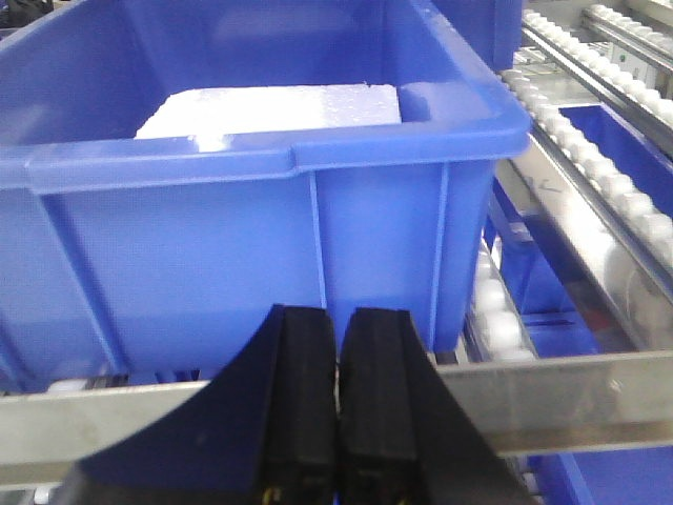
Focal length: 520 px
Tell me: the spot at pixel column 558, row 362 or the white foam slab at pixel column 273, row 112, which is nearer the camera?
Options: the white foam slab at pixel column 273, row 112 | the spot at pixel column 558, row 362
Answer: the spot at pixel column 558, row 362
At what distance from the camera does the spot at pixel column 243, row 290 appear?
Options: 53.5 centimeters | 94.0 centimeters | 30.4 centimeters | 17.3 centimeters
Answer: 30.4 centimeters
how far apart the white foam slab at pixel column 273, row 112 and the spot at pixel column 358, row 160
Options: 7.6 centimeters | 18.6 centimeters | 29.0 centimeters | 11.9 centimeters
Answer: 29.0 centimeters
Which one is closer up, the spot at pixel column 358, row 160 or the spot at pixel column 106, row 397?
Options: the spot at pixel column 106, row 397 | the spot at pixel column 358, row 160
Answer: the spot at pixel column 358, row 160
